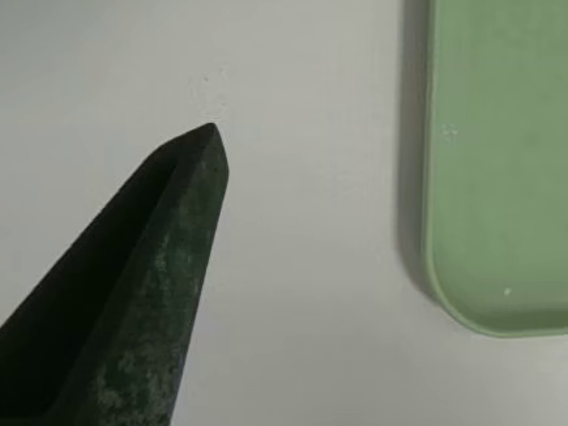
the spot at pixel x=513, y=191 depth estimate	30 centimetres.
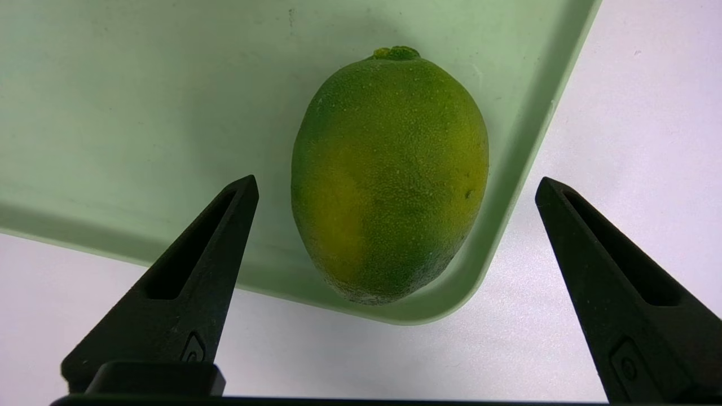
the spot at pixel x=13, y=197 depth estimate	16 centimetres.
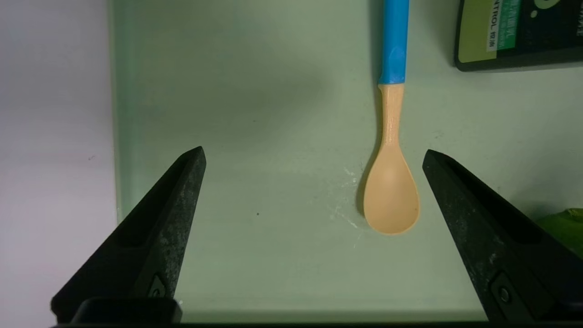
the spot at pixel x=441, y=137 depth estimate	21 centimetres.
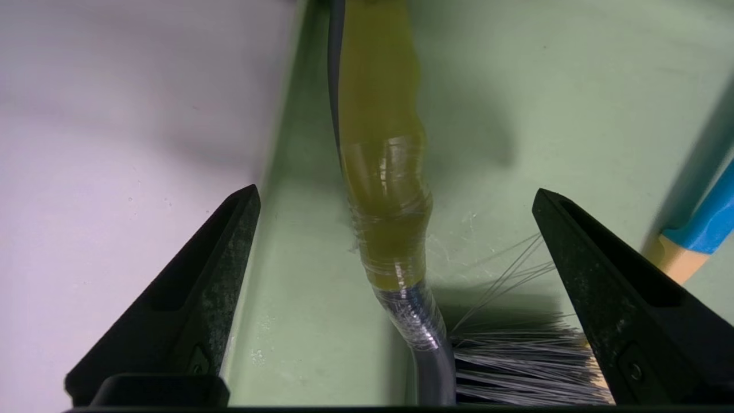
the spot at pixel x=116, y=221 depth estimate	15 centimetres.
